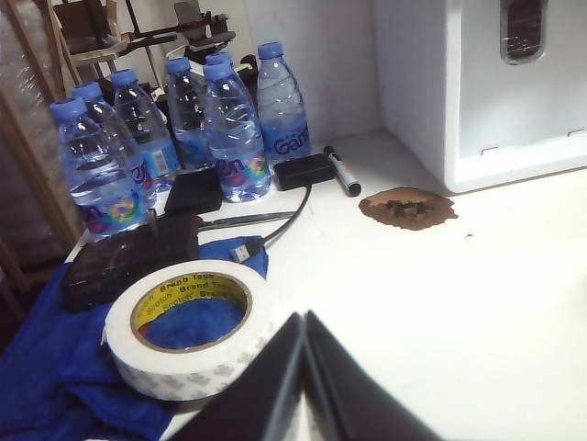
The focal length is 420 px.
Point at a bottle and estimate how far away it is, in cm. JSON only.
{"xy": [235, 138], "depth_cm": 49.7}
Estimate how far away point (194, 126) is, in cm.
58.7
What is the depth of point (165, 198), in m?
0.564
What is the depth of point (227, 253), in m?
0.395
